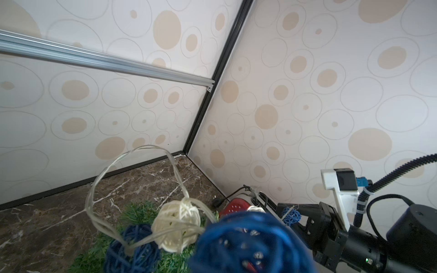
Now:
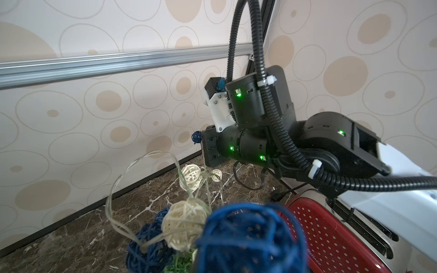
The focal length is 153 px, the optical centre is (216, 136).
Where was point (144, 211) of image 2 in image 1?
[81, 211]
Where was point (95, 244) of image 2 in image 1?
[8, 248]
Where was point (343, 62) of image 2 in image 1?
[266, 107]
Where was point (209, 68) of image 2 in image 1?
[174, 88]
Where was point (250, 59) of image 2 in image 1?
[207, 90]
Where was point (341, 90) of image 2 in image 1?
[264, 125]
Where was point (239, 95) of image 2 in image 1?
moved
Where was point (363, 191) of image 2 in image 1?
moved
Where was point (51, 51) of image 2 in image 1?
[38, 32]
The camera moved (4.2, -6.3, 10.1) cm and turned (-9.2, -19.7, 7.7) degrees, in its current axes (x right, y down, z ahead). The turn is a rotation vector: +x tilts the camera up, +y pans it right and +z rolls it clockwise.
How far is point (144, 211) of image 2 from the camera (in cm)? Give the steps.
Match in image 1: (81, 211)
Lens distortion: small, but non-square pixels can throw off triangulation
Estimated depth ≈ 52.5 cm
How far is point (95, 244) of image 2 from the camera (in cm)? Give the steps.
Match in image 1: (8, 248)
Lens distortion: small, but non-square pixels can throw off triangulation
Estimated depth ≈ 44.3 cm
